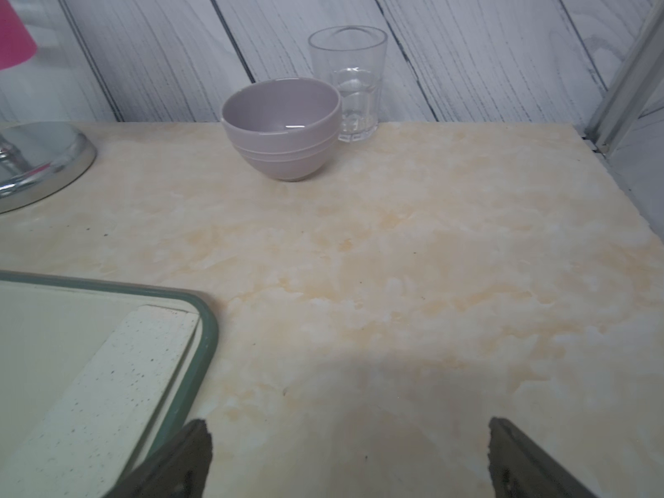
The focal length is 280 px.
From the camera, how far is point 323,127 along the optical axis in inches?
10.64

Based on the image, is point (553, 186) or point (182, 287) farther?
point (553, 186)

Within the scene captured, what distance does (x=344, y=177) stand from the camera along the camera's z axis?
0.308m

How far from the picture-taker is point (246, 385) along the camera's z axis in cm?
17.7

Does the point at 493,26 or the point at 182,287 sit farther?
the point at 493,26

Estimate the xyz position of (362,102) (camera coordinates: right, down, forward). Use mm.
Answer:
(37, -162, 335)

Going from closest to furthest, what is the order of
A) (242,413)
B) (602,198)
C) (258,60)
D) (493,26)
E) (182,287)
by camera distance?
(242,413) < (182,287) < (602,198) < (493,26) < (258,60)

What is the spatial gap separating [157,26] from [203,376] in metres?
0.436

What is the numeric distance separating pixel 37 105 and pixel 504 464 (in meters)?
0.722

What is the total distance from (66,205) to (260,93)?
0.227 meters

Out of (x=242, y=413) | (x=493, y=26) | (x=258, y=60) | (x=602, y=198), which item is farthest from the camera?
(x=258, y=60)

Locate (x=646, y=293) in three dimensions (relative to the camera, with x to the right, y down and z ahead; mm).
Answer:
(241, 32, 194)

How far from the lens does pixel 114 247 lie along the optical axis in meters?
0.263

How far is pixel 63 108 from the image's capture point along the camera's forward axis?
49.2 centimetres

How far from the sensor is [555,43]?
0.318 m

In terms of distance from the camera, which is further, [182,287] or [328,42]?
[328,42]

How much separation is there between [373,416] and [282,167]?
0.734 ft

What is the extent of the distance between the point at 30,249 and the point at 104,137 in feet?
0.610

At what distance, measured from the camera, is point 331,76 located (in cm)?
32.4

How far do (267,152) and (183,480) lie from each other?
243 mm

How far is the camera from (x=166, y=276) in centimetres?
23.8

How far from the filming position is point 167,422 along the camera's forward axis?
0.540 ft

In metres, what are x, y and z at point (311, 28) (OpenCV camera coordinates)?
(-0.025, -0.262, 0.367)
